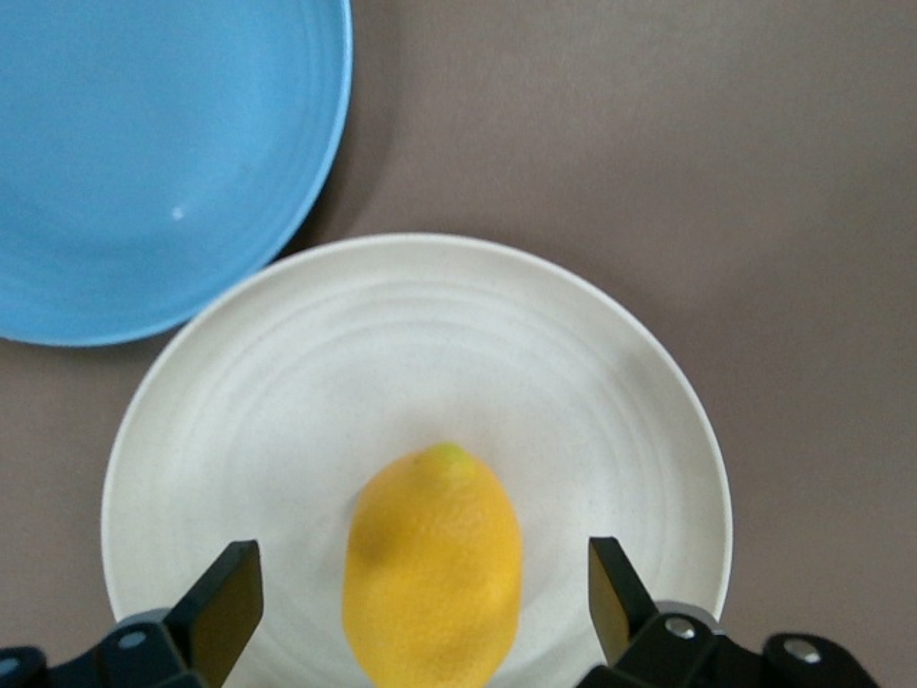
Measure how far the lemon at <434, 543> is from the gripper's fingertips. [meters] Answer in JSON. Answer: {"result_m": 0.013}
